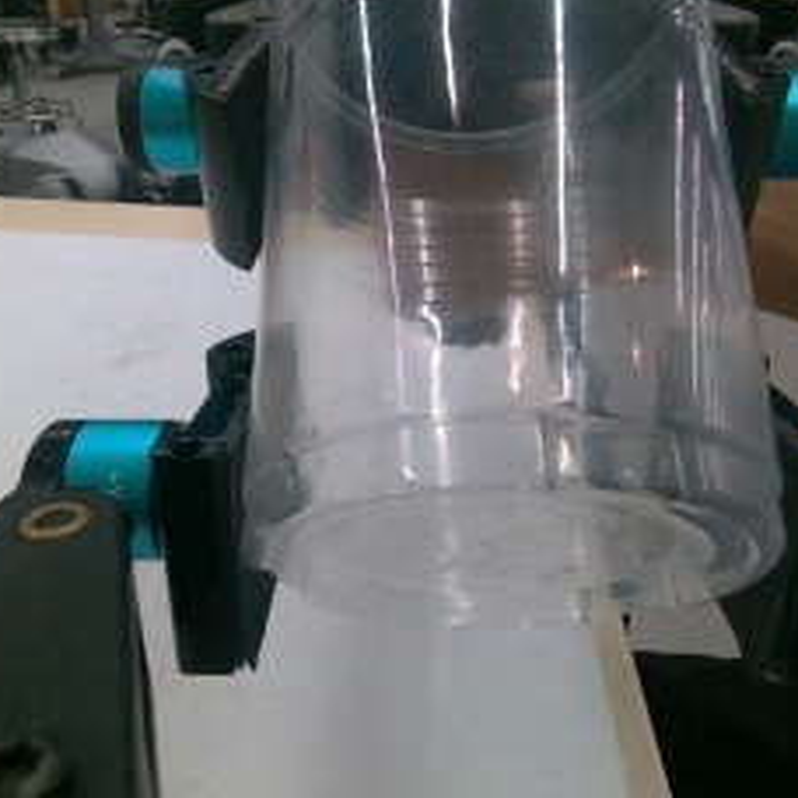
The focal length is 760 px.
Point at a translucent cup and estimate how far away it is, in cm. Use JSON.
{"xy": [509, 467], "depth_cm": 7.1}
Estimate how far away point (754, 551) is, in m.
0.079
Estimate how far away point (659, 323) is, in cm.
7.7
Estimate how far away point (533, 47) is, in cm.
8.1
